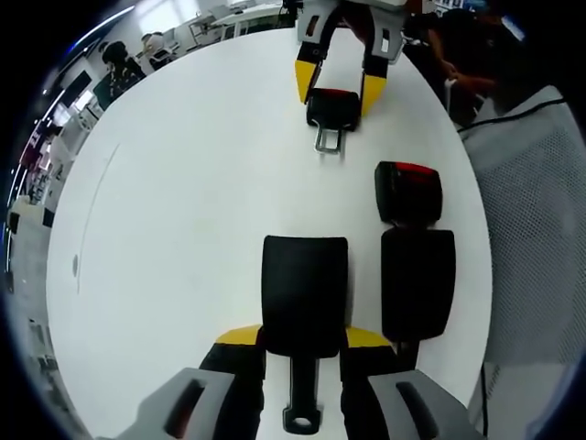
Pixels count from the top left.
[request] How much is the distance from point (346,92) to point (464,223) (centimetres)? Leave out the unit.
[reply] 17.4
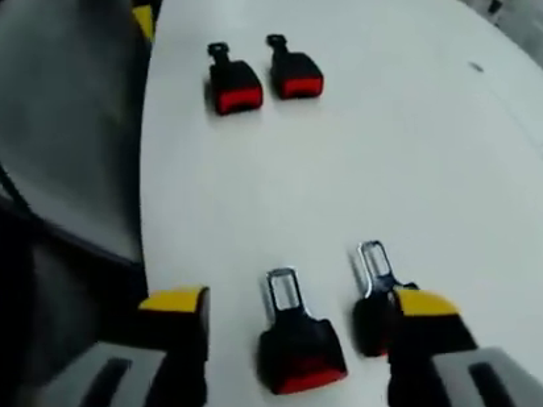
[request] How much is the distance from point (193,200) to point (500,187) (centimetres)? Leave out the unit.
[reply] 34.9
